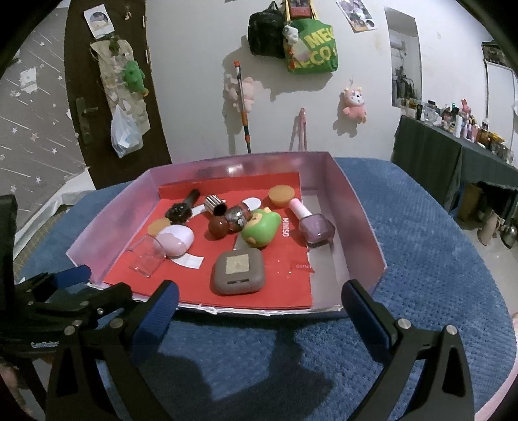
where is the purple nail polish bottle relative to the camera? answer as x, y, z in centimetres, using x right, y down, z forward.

(6.2, 0.4, 21.4)

